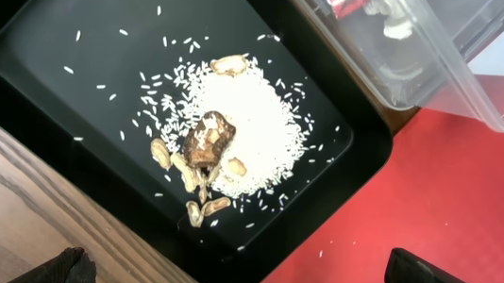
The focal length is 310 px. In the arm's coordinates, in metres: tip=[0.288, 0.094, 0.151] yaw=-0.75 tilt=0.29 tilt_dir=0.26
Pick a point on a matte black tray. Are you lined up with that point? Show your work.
Matte black tray: pixel (45, 104)
Spot straight below the gripper: (210, 164)
Gap right in the image ≈ -0.119 m
Gap up in the image ≈ 0.041 m
Image right, in the arm's axes = (cos(yaw), sin(yaw)) = (cos(-0.75), sin(-0.75)) = (0.732, -0.682)
Image up, in the arm's axes = (-sin(yaw), cos(yaw)) = (0.682, 0.732)
Move = gap right * image right + gap up * image up = -0.119 * (0.732, -0.682) + 0.041 * (0.682, 0.732) = (-0.059, 0.111) m
Goal = tip + move = (0.288, 0.094) + (-0.059, 0.111) = (0.229, 0.205) m
Distance to move = sqrt((-0.059)^2 + 0.111^2) = 0.126 m
Lined up (within 0.02 m)? 0.126 >= 0.02, so no
